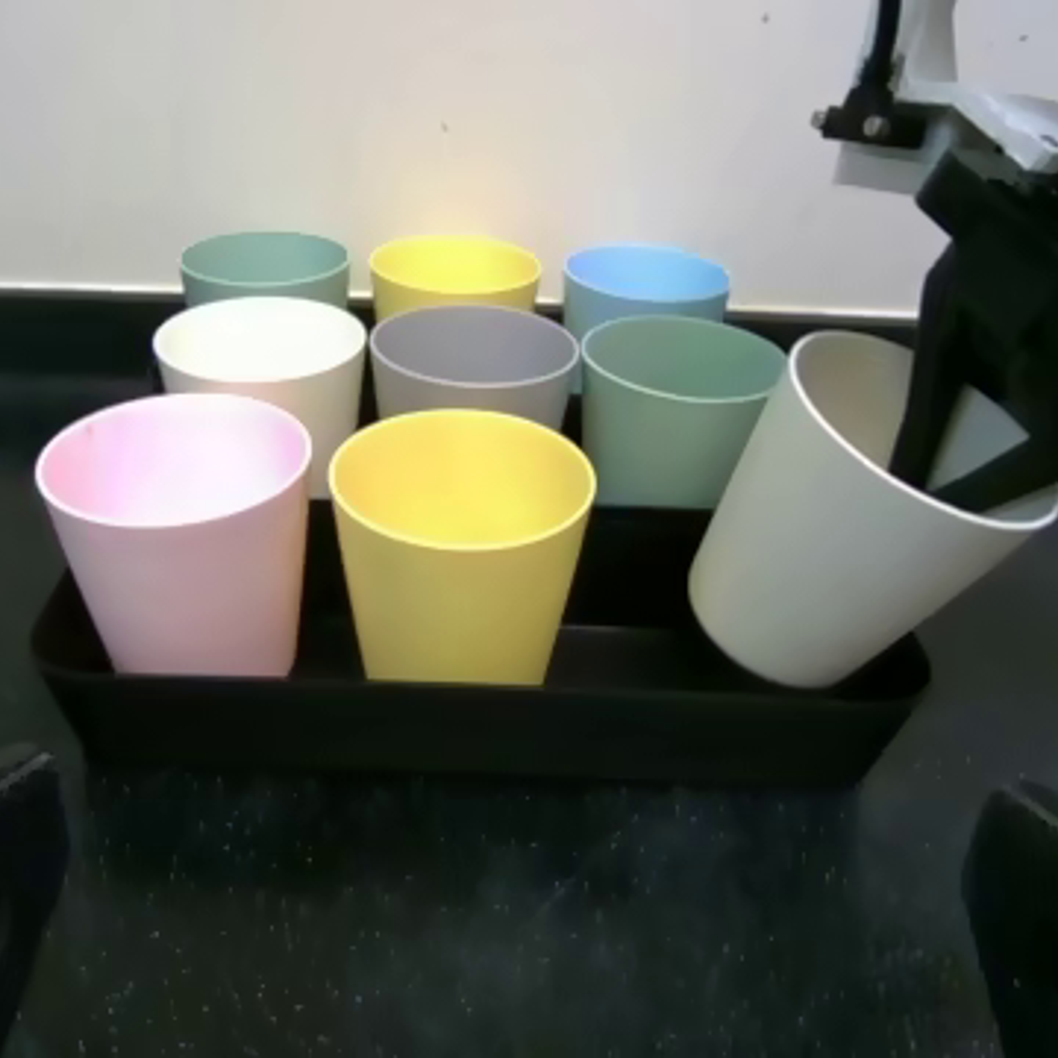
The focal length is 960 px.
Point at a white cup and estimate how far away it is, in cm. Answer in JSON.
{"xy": [836, 556], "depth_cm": 23.8}
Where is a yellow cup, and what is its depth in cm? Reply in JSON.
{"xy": [465, 486], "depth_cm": 30.2}
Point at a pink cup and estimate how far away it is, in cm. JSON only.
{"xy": [171, 474], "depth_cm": 30.1}
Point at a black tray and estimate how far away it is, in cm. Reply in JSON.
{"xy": [648, 709], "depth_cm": 26.6}
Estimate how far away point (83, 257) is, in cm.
46.8
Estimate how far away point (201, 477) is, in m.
0.30
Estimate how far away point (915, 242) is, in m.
0.48
